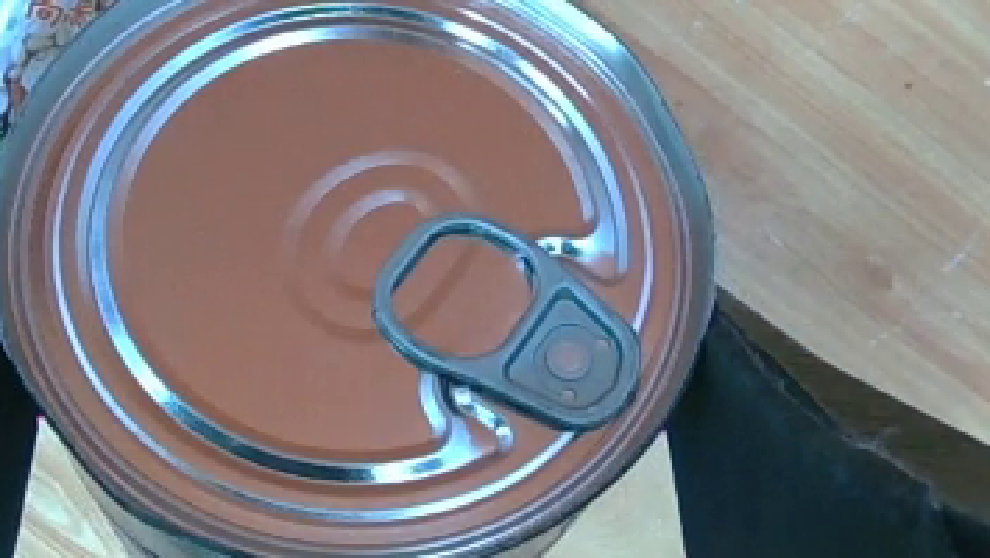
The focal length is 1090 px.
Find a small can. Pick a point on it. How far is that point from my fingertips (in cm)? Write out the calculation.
Where the fingertips would meet: pixel (360, 303), depth: about 14.9 cm
Small can: pixel (349, 280), depth: about 12.4 cm
Ahead = object depth - fingertip depth = 12.4 - 14.9 = -2.5 cm
Right of the fingertips: about 0.0 cm
Down from the fingertips: about -0.6 cm
Total distance = sqrt(ahead^2 + right^2 + down^2) = sqrt((-2.5)^2 + 0.0^2 + (-0.6)^2) = 2.6 cm
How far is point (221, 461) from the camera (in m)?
0.113
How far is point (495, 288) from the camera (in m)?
0.123
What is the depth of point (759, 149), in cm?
28.1
